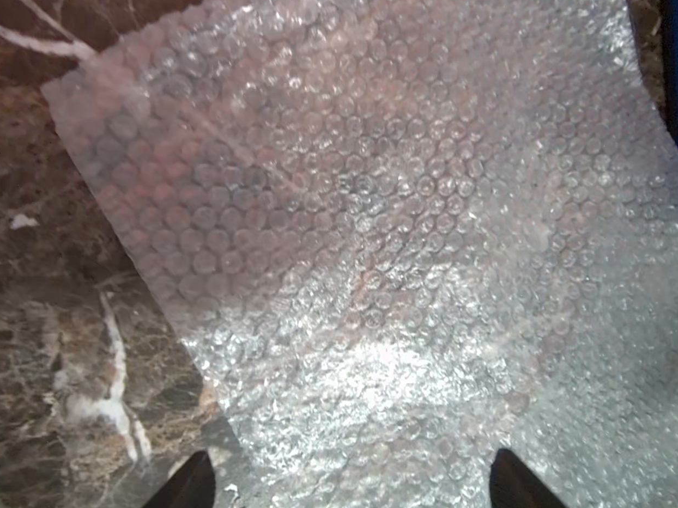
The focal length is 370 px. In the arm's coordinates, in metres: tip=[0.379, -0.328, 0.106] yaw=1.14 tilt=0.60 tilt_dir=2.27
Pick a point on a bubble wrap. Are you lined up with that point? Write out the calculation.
Bubble wrap: pixel (375, 154)
Spot straight below the gripper: (301, 385)
Gap right in the image: about 0.036 m
Gap up in the image: about 0.107 m
Image right, in the arm's axes = (cos(yaw), sin(yaw)) = (cos(1.14), sin(1.14)) = (0.418, 0.909)
Image up, in the arm's axes = (-sin(yaw), cos(yaw)) = (-0.909, 0.418)
Move = gap right * image right + gap up * image up = 0.036 * (0.418, 0.909) + 0.107 * (-0.909, 0.418) = (-0.082, 0.077) m
New position = tip + move = (0.379, -0.328) + (-0.082, 0.077) = (0.297, -0.251) m
Length of the move = sqrt((-0.082)^2 + 0.077^2) = 0.112 m
Lined up (within 0.02 m)? 0.112 >= 0.02, so no
